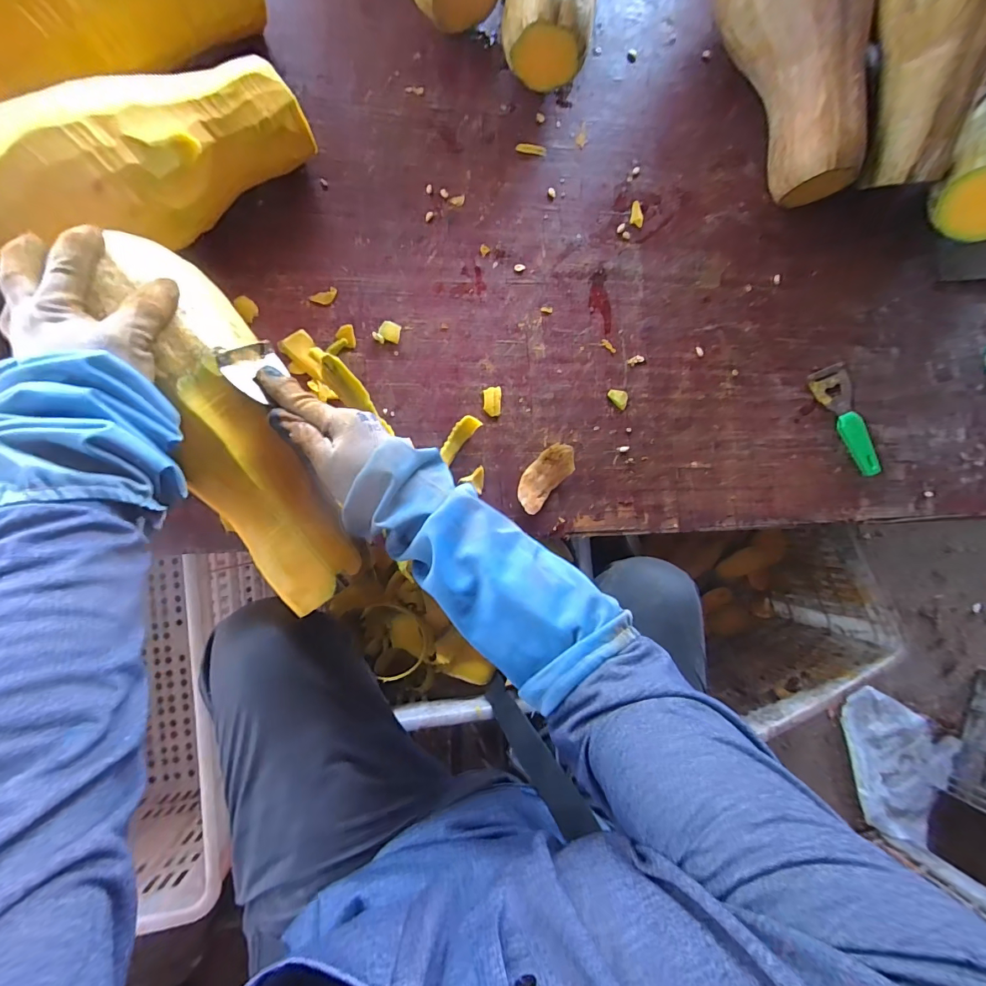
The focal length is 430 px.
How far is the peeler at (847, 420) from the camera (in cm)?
56.2
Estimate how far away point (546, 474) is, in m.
0.487
